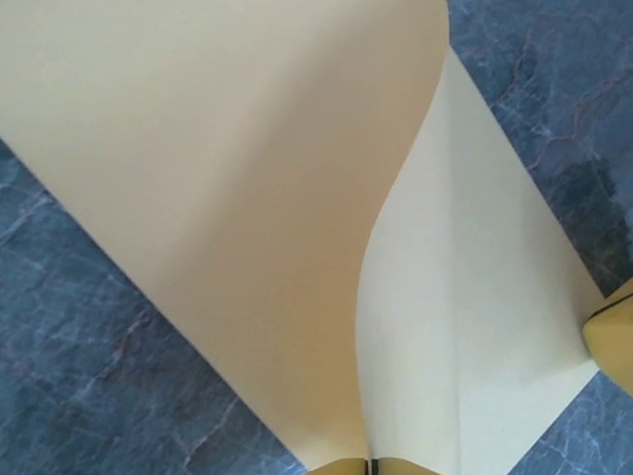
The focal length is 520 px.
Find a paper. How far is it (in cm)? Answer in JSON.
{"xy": [225, 125], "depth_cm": 11.2}
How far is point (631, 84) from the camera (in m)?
0.154
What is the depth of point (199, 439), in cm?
11.4
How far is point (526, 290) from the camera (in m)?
0.144
